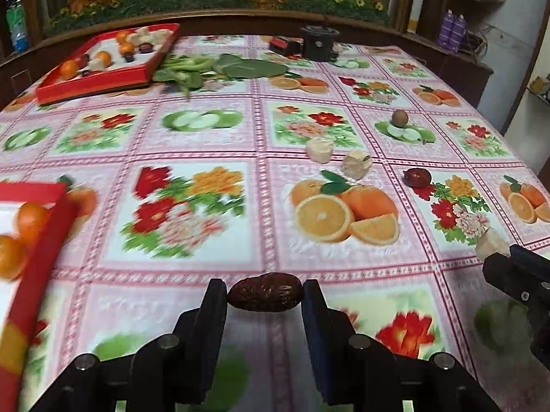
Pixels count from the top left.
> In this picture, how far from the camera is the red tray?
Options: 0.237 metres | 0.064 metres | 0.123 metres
0.123 metres
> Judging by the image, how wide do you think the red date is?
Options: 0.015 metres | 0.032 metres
0.015 metres
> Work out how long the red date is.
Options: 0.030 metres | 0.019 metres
0.030 metres
